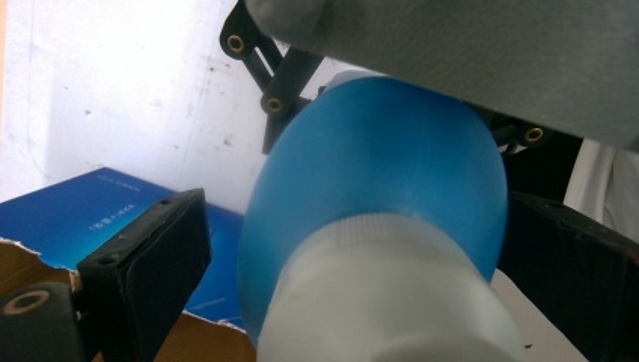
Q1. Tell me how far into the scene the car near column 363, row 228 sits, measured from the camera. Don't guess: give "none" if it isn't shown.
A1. none

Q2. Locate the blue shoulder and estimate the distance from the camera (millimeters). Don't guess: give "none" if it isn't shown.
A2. column 377, row 165, 62 millimetres

